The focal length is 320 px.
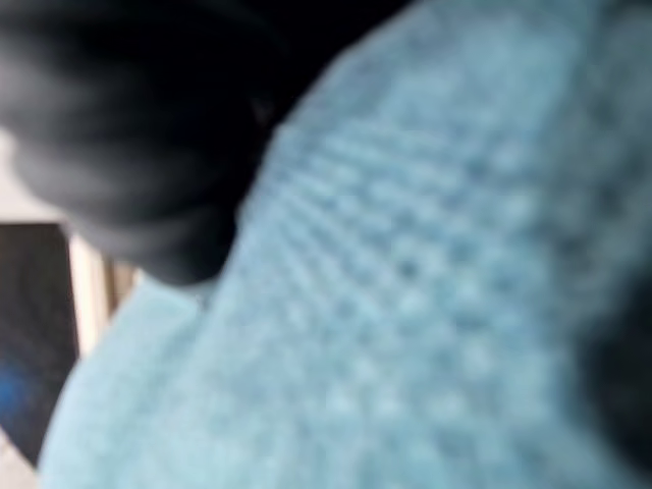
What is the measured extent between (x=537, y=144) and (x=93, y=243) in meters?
0.082

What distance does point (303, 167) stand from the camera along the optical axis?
0.233 ft

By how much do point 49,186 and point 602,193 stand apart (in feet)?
0.285

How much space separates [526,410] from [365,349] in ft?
0.066

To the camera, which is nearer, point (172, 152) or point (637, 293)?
point (637, 293)

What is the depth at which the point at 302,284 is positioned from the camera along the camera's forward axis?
60 mm

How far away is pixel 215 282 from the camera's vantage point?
7.7 cm

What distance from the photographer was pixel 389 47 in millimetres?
64

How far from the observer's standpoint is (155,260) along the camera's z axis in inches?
2.75

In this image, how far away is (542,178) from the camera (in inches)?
1.63

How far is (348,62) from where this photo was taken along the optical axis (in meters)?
0.072

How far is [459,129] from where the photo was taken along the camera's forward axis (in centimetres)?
5.1

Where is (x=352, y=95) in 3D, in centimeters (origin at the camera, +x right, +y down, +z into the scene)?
(0.9, -3.5, 6.8)

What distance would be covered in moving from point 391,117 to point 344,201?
17 millimetres

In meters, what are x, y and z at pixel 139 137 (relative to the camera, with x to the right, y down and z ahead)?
(-0.031, -0.022, 0.058)

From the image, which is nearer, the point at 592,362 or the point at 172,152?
the point at 592,362

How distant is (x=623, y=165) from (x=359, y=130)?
0.040 meters

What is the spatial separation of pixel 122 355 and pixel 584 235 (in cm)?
9.9

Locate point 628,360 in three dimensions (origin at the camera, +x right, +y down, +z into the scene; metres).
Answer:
(0.032, 0.010, 0.032)

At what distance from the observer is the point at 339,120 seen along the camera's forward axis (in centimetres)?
6.8

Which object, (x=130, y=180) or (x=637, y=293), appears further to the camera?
(x=130, y=180)
